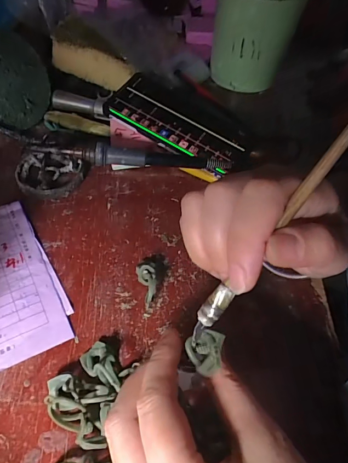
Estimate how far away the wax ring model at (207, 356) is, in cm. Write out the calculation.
Endpoints: (206, 329), (206, 377)
Physical span ≈ 2.5 cm
Span in pixels = 377 − 329 = 48 px
Focal length ≈ 350 px
Distance from the camera = focal length × physical span / span in pixels = 350 × 2.5 / 48 = 18.2 cm
